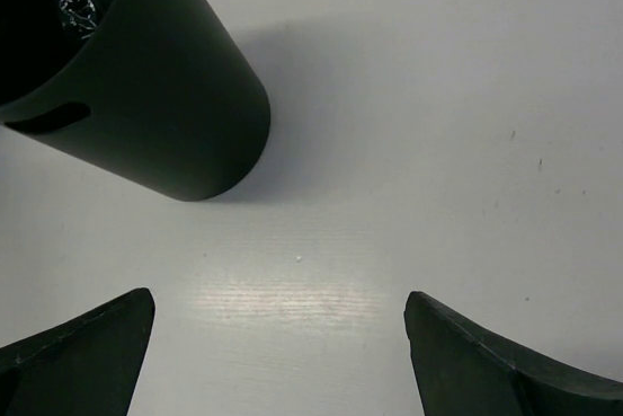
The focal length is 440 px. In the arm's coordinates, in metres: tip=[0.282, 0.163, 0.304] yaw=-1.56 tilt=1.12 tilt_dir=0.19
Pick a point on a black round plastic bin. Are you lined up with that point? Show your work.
Black round plastic bin: pixel (183, 124)
Where the gripper would land if lowered straight down: (396, 328)
Error right in the image ≈ -0.143 m
Error up in the image ≈ 0.161 m
Image right, in the arm's axes = (cos(yaw), sin(yaw)) = (cos(-1.56), sin(-1.56)) = (0.011, -1.000)
Image up, in the arm's axes = (-sin(yaw), cos(yaw)) = (1.000, 0.011)
Move = error right × image right + error up × image up = -0.143 × (0.011, -1.000) + 0.161 × (1.000, 0.011) = (0.159, 0.145) m
New position = tip + move = (0.282, 0.163) + (0.159, 0.145) = (0.441, 0.308) m
Length of the move = √(0.159² + 0.145²) = 0.215 m
Lined up (within 0.02 m)? 0.215 ≥ 0.02, so no
